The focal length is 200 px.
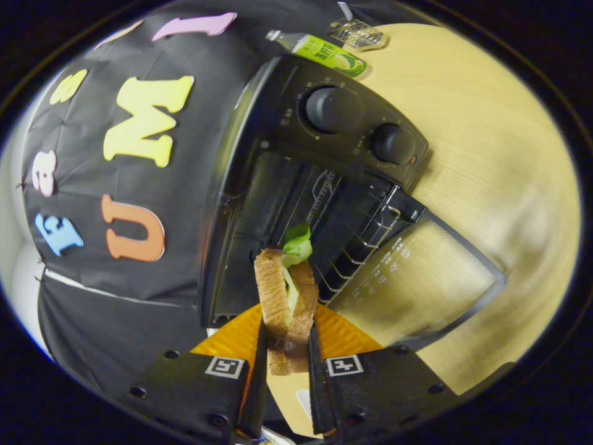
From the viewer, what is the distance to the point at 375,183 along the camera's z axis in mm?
166

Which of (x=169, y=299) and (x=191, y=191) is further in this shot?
(x=169, y=299)

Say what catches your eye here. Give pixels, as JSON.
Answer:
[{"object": "light wooden table", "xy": [493, 160]}, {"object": "green-labelled bottle", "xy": [322, 53]}, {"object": "wire rack", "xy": [357, 246]}, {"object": "orange ribbed plate", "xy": [341, 337]}, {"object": "black toaster oven", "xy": [319, 185]}, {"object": "small metal rack", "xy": [357, 32]}]

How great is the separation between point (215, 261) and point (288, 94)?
0.511 feet

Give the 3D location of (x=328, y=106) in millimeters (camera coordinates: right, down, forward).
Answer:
(21, -82, 101)

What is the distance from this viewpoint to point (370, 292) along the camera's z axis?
224 millimetres

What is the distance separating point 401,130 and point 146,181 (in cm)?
70.1

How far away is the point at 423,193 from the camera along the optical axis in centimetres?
18.1

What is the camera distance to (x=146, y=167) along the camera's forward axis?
1.604 feet

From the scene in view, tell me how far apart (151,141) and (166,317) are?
2.944 ft

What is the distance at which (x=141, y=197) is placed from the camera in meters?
0.526

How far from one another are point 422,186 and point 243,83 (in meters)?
0.582

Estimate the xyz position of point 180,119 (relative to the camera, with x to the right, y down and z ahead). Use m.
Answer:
(-0.350, -0.365, 0.448)

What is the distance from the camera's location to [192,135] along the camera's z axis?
19.18 inches

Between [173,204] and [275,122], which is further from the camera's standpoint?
[173,204]

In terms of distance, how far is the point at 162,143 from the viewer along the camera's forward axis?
0.471 m

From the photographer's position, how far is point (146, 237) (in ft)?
1.942

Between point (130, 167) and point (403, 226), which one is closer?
point (403, 226)
